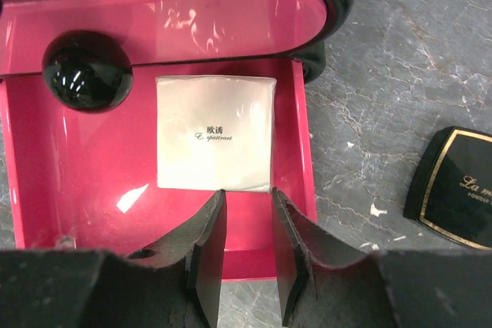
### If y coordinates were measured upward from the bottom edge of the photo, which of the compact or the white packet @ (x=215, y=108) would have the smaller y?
the compact

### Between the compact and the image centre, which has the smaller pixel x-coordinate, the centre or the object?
the centre

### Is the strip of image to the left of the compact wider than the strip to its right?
yes

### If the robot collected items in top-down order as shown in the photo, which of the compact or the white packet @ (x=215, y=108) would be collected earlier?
the white packet

